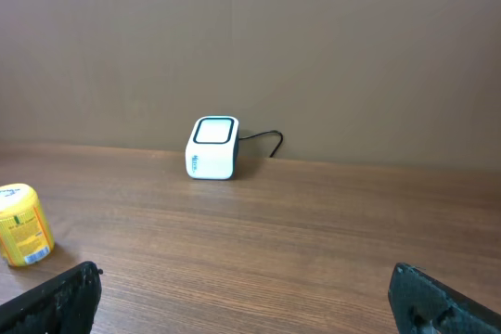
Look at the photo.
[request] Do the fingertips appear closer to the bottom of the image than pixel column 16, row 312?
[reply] no
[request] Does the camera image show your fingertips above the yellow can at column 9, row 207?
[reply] no
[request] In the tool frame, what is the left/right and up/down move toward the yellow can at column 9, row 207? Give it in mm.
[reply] left 267 and down 111
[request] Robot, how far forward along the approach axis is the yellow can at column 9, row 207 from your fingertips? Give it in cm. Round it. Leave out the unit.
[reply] 21
